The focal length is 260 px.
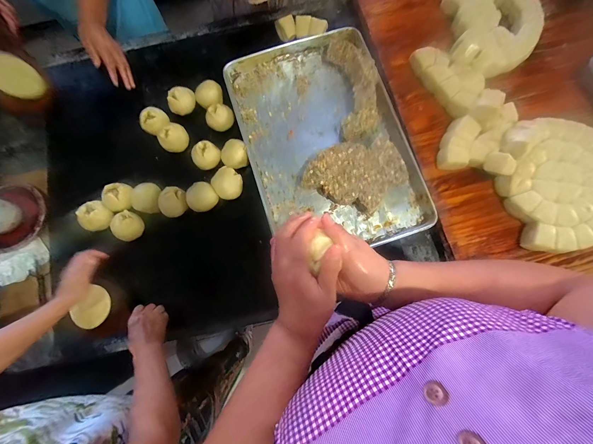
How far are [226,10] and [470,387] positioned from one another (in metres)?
1.041

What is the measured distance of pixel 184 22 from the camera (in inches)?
52.77

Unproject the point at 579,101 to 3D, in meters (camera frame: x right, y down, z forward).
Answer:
(0.762, -0.326, 0.704)

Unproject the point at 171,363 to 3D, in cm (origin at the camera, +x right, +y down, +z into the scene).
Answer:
(-59.1, 67.1, 123.1)

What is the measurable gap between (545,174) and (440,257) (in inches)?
11.76

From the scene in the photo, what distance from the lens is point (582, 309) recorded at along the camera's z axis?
25.8 cm

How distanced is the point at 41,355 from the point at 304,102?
0.974 m

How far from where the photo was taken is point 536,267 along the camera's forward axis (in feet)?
1.021

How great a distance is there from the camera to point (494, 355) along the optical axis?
0.194 m

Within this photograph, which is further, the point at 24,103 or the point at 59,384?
the point at 59,384

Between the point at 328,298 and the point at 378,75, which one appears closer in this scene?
the point at 328,298

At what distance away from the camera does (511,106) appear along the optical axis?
0.656 metres

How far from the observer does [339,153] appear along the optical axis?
2.183ft

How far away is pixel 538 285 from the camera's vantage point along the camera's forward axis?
11.05 inches

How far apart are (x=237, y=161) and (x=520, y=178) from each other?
69.0 cm

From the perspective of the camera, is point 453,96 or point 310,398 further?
point 453,96

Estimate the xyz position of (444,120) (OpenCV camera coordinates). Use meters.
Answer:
(0.394, -0.272, 0.695)

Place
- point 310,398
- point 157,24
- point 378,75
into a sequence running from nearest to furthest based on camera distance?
1. point 310,398
2. point 378,75
3. point 157,24

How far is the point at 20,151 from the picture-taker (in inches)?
30.49

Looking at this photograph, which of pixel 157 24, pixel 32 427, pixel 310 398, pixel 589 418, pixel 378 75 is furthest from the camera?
pixel 157 24

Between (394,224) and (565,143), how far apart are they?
43.4cm

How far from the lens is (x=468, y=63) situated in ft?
2.216

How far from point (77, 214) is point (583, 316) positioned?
918 mm
